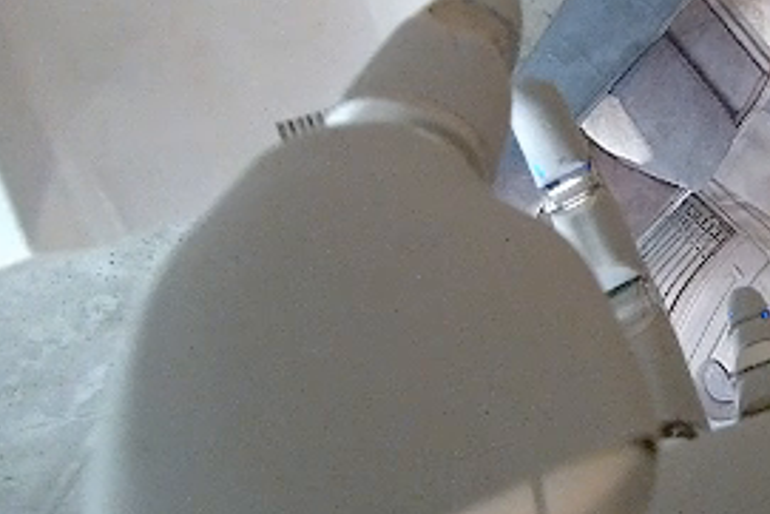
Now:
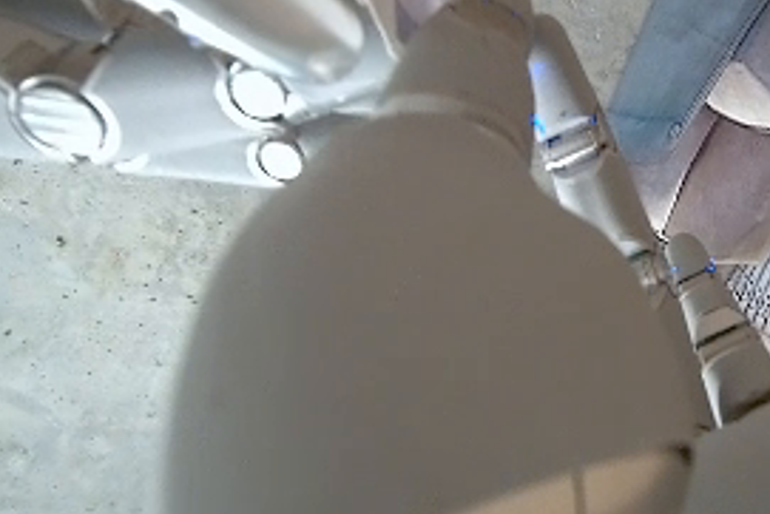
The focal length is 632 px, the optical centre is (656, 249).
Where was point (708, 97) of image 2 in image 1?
[584, 122]
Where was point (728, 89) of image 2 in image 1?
[602, 118]
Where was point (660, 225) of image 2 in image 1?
hidden
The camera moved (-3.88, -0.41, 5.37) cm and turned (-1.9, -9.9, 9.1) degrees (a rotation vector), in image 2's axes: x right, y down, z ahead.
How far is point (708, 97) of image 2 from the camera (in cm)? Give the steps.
Match in image 1: (584, 122)
Lens distortion: small, but non-square pixels can throw off triangulation
Depth ≈ 72.2 cm
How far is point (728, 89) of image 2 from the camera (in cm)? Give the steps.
Match in image 1: (602, 118)
Lens distortion: small, but non-square pixels can throw off triangulation
Depth ≈ 70.3 cm
